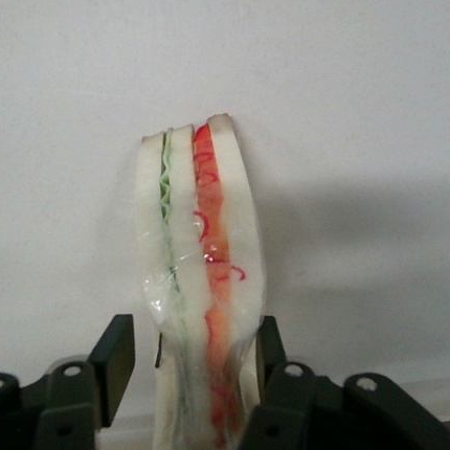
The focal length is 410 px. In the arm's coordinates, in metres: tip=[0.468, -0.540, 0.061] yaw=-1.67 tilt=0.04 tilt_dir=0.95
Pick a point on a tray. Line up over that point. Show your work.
Tray: at (391, 105)
Going straight down, the gripper lands at: (196, 334)
Gap right in the picture ≈ 0.094 m
Gap up in the picture ≈ 0.095 m
Picture right, in the arm's axes = (cos(yaw), sin(yaw)) = (cos(-1.67), sin(-1.67)) = (-0.099, -0.995)
Picture up, in the arm's axes = (-sin(yaw), cos(yaw)) = (0.995, -0.099)
Move = gap right × picture right + gap up × picture up = 0.094 × (-0.099, -0.995) + 0.095 × (0.995, -0.099) = (0.085, -0.103) m
Target = tip + move = (0.468, -0.540) + (0.085, -0.103) = (0.553, -0.643) m
Distance to move = √(0.085² + (-0.103)²) = 0.134 m
Lined up before moving (within 0.02 m)? 0.134 ≥ 0.02, so no
